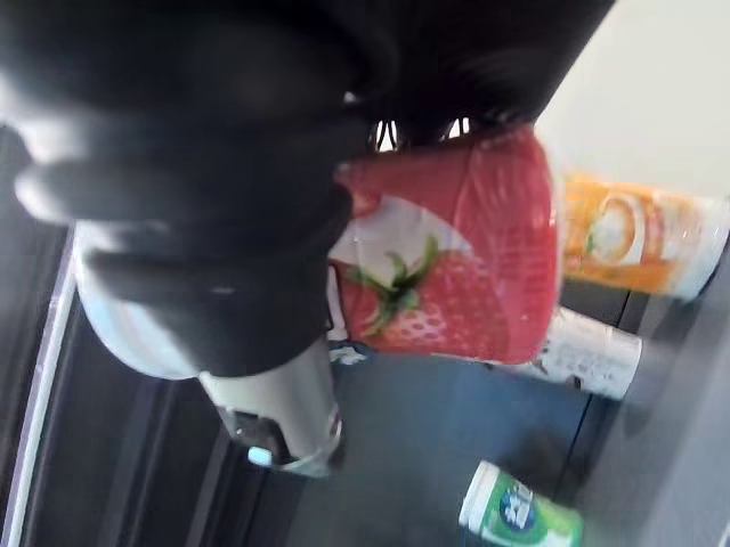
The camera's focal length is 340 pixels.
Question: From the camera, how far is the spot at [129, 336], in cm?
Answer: 7.5 cm.

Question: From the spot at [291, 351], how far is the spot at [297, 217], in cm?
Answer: 3.1 cm.

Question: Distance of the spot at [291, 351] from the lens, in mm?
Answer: 77 mm.

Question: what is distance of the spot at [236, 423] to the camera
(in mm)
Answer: 85 mm.

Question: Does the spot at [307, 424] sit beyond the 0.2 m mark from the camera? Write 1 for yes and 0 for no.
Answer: 0

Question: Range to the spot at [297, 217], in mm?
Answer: 62 mm.

